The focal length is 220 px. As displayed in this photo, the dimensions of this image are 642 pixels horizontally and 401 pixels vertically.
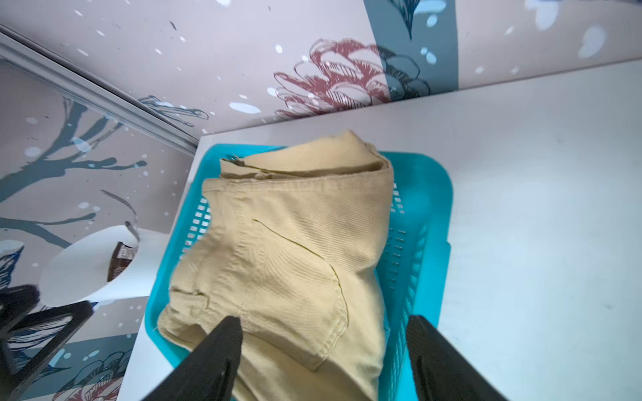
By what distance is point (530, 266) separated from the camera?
211mm

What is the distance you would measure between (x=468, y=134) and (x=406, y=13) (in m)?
0.148

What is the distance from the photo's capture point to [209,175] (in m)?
0.336

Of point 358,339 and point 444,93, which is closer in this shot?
point 358,339

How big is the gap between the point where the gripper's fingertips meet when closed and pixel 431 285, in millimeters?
101

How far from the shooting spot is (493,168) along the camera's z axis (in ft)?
0.816

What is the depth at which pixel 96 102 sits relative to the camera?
455 mm

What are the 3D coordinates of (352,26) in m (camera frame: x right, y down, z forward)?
(0.038, -0.195, 0.272)

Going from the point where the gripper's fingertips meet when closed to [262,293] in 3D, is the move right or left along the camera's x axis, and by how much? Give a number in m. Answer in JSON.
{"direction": "left", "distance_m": 0.064}

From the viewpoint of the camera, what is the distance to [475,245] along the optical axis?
23.5 cm

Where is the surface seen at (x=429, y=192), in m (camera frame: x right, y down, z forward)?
(0.087, -0.005, 0.179)

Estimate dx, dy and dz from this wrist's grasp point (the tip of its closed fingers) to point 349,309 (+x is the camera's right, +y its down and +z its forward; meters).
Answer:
(0.025, 0.040, 0.103)

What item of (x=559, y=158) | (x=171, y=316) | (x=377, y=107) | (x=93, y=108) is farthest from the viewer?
(x=93, y=108)

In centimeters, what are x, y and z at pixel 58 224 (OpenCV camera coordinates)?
(-50.6, 4.6, 43.3)

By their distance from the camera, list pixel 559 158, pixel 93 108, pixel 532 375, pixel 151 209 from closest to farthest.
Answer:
1. pixel 532 375
2. pixel 559 158
3. pixel 93 108
4. pixel 151 209

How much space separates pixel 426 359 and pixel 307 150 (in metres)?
0.174

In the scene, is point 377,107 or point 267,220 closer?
point 267,220

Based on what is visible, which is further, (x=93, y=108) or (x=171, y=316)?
(x=93, y=108)

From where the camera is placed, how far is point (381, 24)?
0.870ft

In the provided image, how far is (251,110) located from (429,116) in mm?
327

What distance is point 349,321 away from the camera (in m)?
0.202

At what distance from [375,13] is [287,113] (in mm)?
221

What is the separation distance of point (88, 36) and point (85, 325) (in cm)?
51.6

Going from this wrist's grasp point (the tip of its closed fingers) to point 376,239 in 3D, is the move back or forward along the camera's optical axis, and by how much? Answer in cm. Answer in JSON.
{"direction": "forward", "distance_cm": 8.4}

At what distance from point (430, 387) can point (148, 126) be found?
672 mm

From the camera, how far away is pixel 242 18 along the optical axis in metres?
0.290

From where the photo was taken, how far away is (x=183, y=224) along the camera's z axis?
320mm
